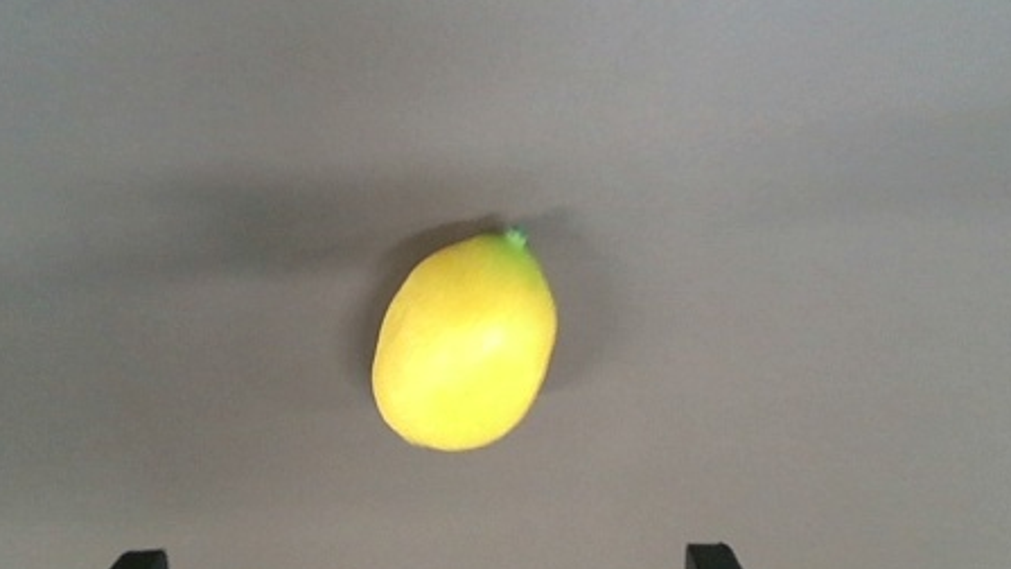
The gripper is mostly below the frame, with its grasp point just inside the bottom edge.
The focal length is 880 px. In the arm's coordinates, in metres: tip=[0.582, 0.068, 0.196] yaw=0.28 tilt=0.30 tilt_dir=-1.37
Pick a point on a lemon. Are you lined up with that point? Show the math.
Lemon: pixel (470, 326)
Going straight down, the gripper lands at: (466, 193)
Offset right in the image ~ 0.003 m
Offset up in the image ~ -0.026 m
Image right, in the arm's axes = (cos(yaw), sin(yaw)) = (cos(0.28), sin(0.28)) = (0.961, 0.276)
Image up, in the arm's axes = (-sin(yaw), cos(yaw)) = (-0.276, 0.961)
Move = offset right * image right + offset up * image up = 0.003 * (0.961, 0.276) + (-0.026) * (-0.276, 0.961) = (0.010, -0.024) m
New position = tip + move = (0.582, 0.068) + (0.010, -0.024) = (0.592, 0.044) m
Distance to move = sqrt(0.010**2 + (-0.024)**2) = 0.026 m
Lined up (within 0.02 m)? 0.026 >= 0.02, so no
